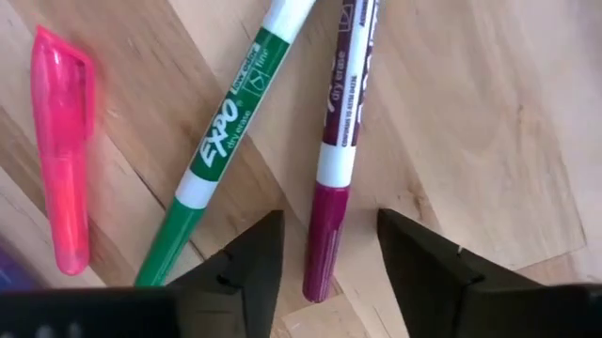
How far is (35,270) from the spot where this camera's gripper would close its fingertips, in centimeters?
11.8

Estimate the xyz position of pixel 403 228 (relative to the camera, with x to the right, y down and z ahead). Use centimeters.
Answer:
(2.8, 1.7, 8.7)

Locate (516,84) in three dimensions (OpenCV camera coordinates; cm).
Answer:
(5.8, -2.4, 8.4)

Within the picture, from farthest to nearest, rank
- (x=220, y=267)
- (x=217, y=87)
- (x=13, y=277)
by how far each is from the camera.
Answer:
(x=13, y=277)
(x=217, y=87)
(x=220, y=267)

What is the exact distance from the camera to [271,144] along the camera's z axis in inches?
3.71

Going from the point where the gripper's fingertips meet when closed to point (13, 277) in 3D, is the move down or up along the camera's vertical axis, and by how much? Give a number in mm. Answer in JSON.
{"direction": "down", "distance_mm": 23}

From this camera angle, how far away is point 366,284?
0.364 feet

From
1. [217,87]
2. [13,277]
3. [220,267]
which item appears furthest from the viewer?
[13,277]

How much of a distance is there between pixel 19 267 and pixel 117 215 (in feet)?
0.17

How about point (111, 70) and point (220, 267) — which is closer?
point (220, 267)

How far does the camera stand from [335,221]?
0.09 meters

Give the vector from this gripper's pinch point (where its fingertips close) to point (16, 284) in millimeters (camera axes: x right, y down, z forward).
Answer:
(-122, 26, 7)

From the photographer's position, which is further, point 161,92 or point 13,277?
point 13,277

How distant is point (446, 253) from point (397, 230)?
0.74 inches

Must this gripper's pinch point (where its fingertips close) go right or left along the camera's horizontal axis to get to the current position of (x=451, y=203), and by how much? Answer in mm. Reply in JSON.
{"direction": "right", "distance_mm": 36}

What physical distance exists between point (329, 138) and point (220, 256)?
0.04 metres

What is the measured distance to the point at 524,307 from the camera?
0.04 m

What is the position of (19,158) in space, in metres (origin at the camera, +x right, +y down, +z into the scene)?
(-0.096, -0.004, 0.100)

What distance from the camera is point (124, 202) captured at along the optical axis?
10.4 cm

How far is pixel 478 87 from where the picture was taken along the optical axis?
3.34 inches

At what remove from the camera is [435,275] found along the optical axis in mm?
68

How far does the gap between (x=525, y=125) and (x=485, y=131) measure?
0.036 ft

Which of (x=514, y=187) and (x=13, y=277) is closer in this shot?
(x=514, y=187)

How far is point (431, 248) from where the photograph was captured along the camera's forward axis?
0.242 feet

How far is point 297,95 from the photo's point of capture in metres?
0.09

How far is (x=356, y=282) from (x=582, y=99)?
0.09 m

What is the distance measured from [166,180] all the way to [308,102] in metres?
0.05
